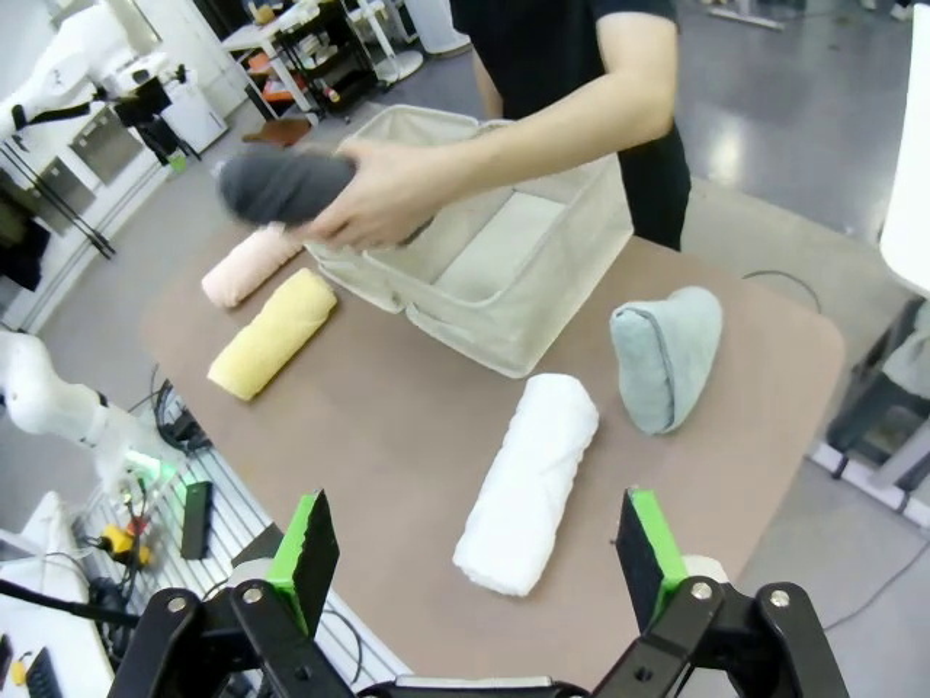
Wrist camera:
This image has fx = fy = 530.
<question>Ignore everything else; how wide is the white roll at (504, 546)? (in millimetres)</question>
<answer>79</answer>
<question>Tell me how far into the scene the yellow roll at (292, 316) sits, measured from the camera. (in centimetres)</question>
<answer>75</answer>
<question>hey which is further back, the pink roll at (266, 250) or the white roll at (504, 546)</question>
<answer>pink roll</answer>
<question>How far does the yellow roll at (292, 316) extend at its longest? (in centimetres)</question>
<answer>22</answer>
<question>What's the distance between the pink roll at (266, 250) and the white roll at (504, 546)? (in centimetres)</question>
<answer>67</answer>
